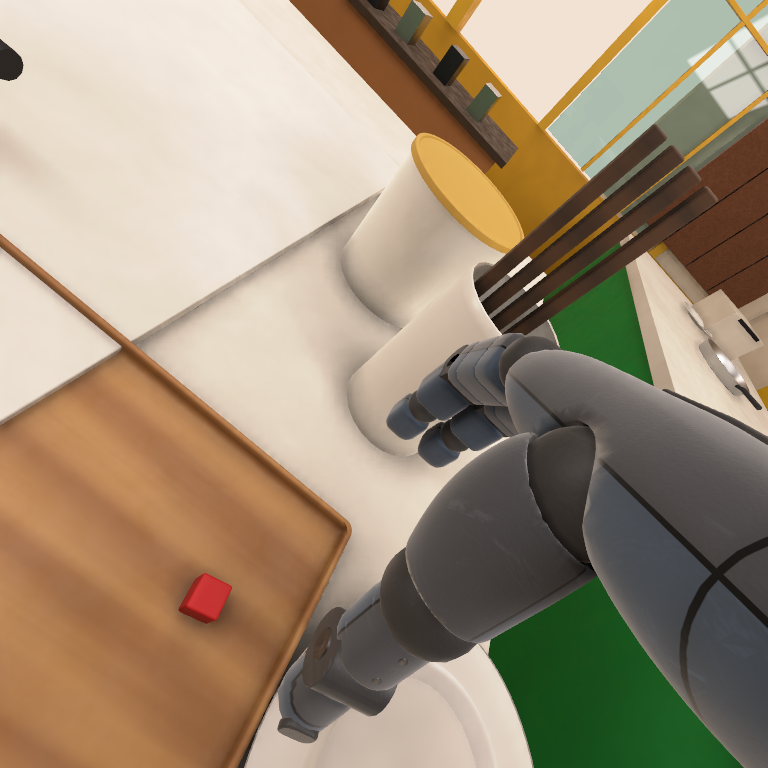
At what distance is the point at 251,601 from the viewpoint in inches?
11.62

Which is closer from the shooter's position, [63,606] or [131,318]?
[63,606]

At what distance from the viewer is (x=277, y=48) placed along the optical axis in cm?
78.4

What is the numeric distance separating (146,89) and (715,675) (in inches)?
26.47

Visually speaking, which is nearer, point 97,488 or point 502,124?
point 97,488

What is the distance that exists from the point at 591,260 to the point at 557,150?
11.686ft

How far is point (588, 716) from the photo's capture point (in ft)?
2.968

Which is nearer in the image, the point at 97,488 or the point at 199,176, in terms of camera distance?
the point at 97,488

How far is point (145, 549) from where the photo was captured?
273mm

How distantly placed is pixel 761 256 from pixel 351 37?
3.227 meters

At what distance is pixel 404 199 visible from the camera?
47.5 centimetres

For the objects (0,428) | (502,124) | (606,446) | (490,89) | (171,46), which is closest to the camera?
(606,446)

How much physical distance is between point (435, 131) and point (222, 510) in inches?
105.03

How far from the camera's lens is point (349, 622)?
0.093m

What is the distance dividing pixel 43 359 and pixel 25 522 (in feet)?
0.361

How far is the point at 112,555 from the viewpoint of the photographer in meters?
0.261

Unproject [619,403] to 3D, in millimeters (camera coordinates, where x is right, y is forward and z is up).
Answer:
(39, 69, -3)

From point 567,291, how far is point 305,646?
0.342 metres

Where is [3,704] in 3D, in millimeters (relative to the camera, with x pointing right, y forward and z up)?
(-189, 206, -159)

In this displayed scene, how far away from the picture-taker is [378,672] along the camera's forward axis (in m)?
0.087

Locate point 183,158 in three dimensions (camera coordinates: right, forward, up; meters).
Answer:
(-0.229, 0.474, 0.258)

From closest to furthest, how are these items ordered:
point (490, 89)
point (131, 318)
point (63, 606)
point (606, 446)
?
point (606, 446)
point (63, 606)
point (131, 318)
point (490, 89)

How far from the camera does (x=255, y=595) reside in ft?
0.980
